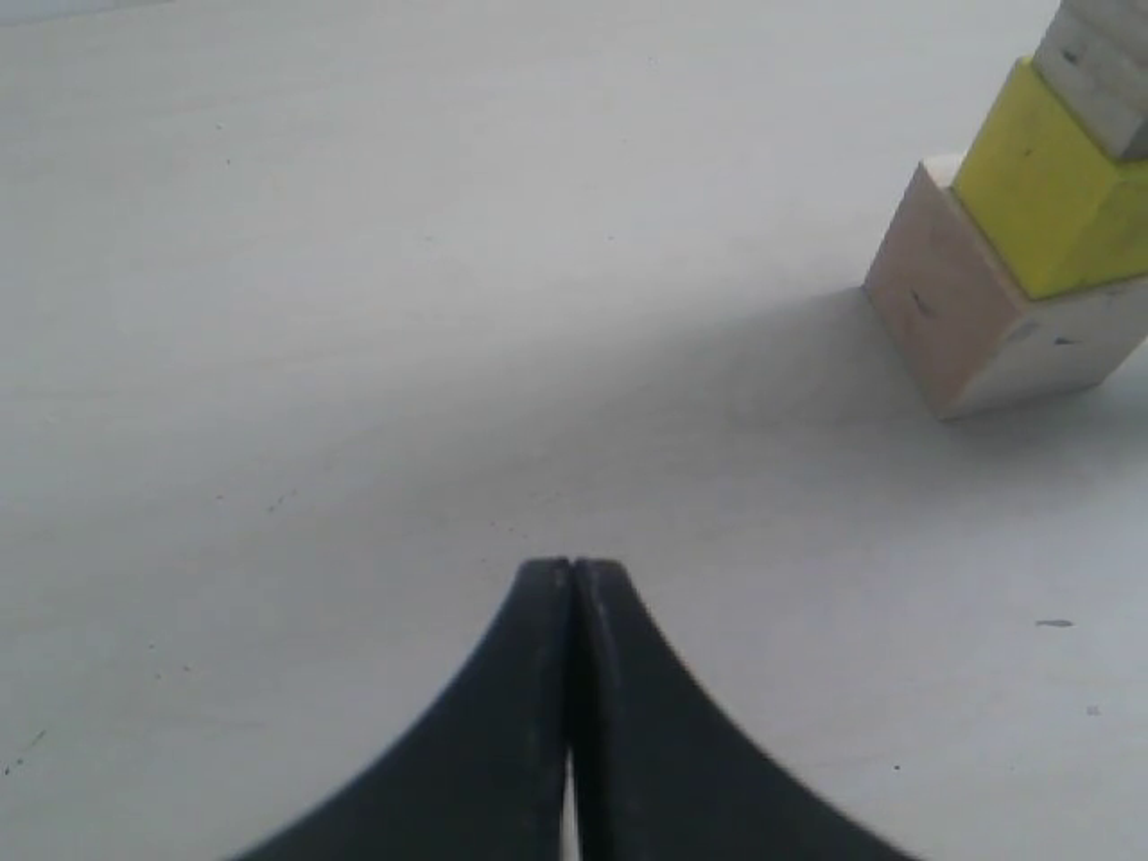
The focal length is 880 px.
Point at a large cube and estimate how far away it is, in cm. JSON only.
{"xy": [982, 348], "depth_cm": 34.5}
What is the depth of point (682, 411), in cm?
38.6
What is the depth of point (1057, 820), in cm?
30.1
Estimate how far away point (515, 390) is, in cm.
39.2
